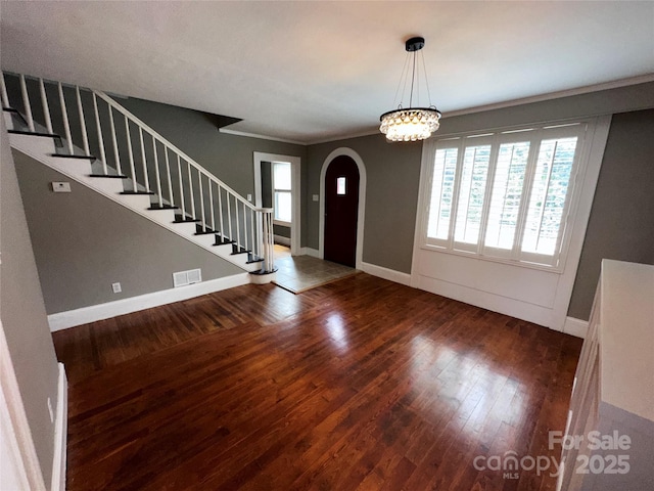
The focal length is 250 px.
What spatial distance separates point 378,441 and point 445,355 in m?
1.16

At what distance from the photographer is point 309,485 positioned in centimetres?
130

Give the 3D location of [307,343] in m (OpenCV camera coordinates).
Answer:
(-0.20, 0.97, 2.50)

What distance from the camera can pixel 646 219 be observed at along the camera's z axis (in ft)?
7.50

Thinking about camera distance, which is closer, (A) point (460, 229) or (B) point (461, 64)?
(B) point (461, 64)

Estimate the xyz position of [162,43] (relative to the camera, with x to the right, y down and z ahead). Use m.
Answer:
(-1.14, -1.40, 1.75)

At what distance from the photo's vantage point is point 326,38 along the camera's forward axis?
164cm

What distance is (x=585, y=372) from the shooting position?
1224 millimetres

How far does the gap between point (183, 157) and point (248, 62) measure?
169 centimetres

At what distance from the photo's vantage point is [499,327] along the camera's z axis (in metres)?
2.87

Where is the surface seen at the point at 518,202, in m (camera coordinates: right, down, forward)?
(2.22, -0.50, 2.90)

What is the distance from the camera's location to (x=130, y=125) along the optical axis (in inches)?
134

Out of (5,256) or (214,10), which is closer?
(5,256)

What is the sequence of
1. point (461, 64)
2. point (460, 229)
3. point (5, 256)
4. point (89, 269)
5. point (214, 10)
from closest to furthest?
1. point (5, 256)
2. point (214, 10)
3. point (461, 64)
4. point (89, 269)
5. point (460, 229)

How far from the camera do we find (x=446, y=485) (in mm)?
1315

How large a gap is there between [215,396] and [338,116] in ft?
10.9

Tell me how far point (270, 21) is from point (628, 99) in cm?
294

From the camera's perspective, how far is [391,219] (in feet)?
13.6

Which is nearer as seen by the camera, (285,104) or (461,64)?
(461,64)

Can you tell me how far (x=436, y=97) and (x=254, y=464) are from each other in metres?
3.39

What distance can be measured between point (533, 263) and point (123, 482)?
12.9 feet

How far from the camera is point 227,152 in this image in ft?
14.2

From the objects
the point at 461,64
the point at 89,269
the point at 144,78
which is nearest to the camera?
the point at 461,64
